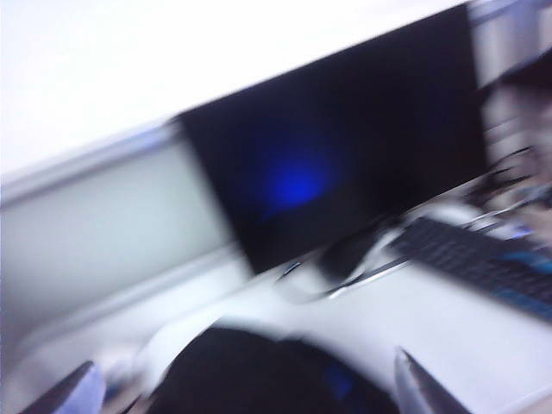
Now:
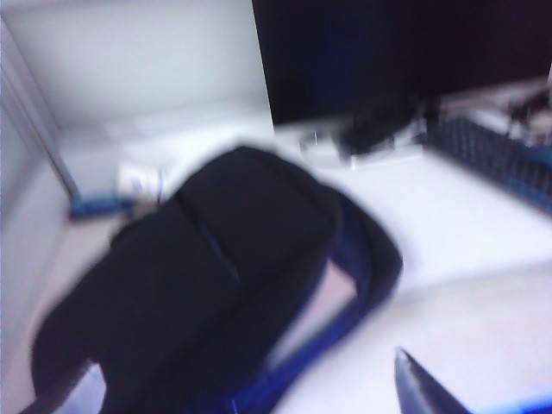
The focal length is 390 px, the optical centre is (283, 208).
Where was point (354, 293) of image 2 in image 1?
out of view
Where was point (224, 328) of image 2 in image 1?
out of view
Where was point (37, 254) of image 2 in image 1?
out of view
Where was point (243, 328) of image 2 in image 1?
out of view
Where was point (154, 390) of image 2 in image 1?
out of view
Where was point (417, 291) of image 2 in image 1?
out of view
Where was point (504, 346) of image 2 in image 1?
out of view
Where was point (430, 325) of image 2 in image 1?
out of view
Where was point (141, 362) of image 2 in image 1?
out of view
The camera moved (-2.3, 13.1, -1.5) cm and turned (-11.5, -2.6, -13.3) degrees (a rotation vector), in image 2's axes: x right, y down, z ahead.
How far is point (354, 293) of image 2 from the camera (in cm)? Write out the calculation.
In image 1: out of view, so can't triangulate
Estimated depth ~ 46.1 cm
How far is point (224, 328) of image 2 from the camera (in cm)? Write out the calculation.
In image 1: out of view, so can't triangulate
Estimated depth ~ 38.4 cm
